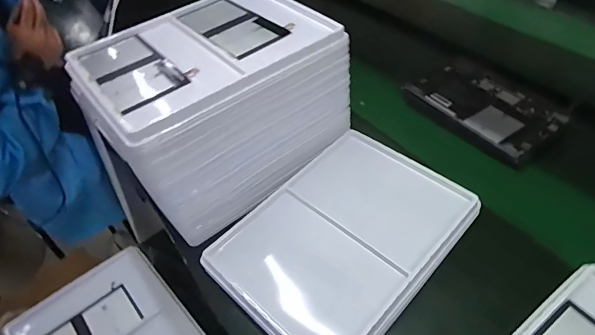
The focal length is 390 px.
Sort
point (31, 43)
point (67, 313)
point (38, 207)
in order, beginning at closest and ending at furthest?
point (67, 313), point (31, 43), point (38, 207)

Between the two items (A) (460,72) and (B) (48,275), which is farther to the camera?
(B) (48,275)

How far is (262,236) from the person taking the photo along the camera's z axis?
569 mm

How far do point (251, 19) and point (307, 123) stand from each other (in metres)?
0.173

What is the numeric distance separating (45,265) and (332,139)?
99.2cm

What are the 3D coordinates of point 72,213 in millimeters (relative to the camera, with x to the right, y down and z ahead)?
(-494, 102, 879)

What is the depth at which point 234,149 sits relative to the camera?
53.0 cm

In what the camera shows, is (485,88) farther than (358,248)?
Yes

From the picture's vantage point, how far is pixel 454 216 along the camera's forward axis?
520 mm

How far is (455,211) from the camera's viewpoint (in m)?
0.528

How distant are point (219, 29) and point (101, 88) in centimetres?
18.4

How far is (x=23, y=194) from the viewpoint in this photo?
834 millimetres

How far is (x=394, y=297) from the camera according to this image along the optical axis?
45.3 cm

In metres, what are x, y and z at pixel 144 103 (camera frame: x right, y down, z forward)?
(-0.182, -0.075, 0.480)

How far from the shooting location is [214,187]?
1.766 ft

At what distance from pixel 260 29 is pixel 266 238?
30.2 centimetres

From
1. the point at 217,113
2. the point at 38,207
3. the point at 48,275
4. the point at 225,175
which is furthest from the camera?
the point at 48,275

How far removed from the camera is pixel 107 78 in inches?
20.44

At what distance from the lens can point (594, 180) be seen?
2.776 ft

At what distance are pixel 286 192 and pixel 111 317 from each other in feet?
1.217

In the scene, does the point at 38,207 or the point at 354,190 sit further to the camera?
the point at 38,207

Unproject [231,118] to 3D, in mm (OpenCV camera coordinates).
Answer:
(-82, -61, 500)

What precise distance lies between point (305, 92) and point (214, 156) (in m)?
0.157
